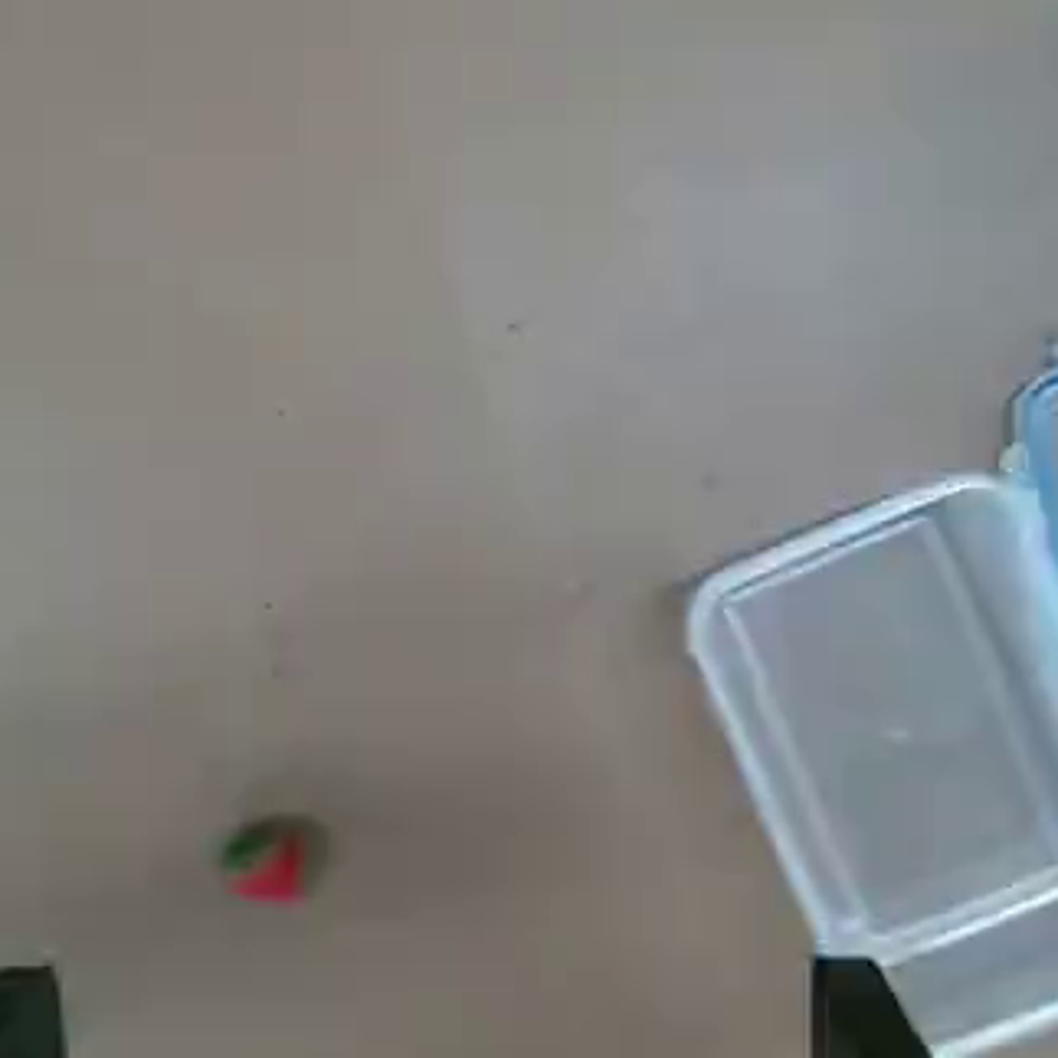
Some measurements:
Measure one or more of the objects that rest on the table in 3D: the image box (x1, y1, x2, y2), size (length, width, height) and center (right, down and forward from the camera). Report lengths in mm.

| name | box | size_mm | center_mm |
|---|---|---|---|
| small red strawberry | [219, 819, 311, 904] | [34, 33, 15] | [-112, 141, 534] |

